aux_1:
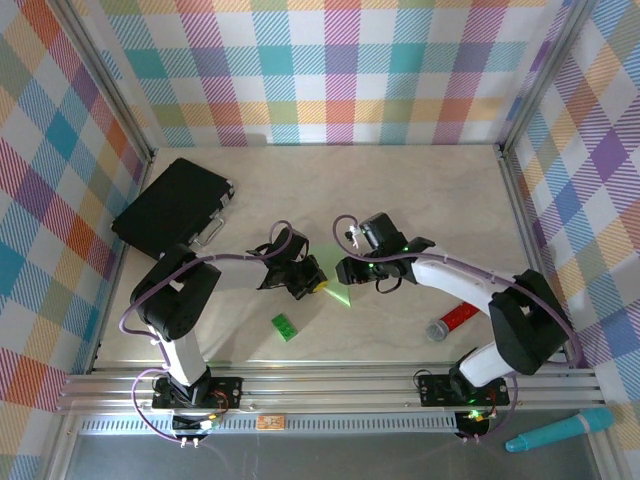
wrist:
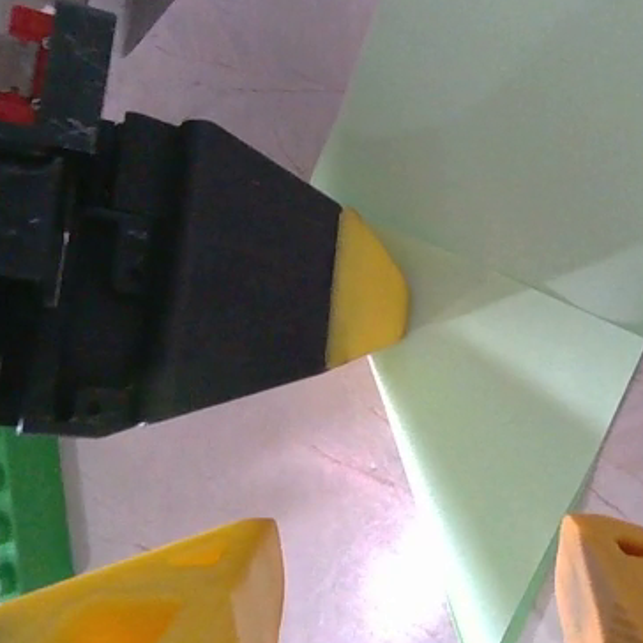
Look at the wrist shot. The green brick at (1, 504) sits 22 cm from the camera.
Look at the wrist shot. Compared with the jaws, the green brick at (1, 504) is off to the left.
